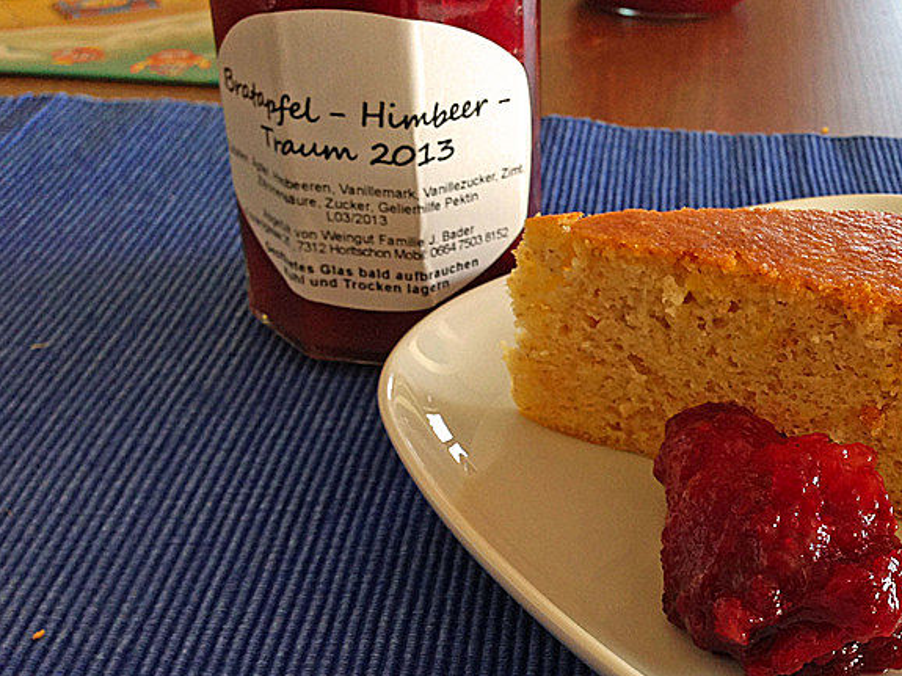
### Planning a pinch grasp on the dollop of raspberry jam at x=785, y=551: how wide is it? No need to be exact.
Close to 3 centimetres.

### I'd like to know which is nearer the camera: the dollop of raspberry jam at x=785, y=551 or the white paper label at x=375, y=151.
Going with the dollop of raspberry jam.

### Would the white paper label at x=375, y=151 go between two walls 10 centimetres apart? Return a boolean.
True

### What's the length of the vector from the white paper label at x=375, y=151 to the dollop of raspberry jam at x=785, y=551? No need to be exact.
About 9 centimetres, straight-line.

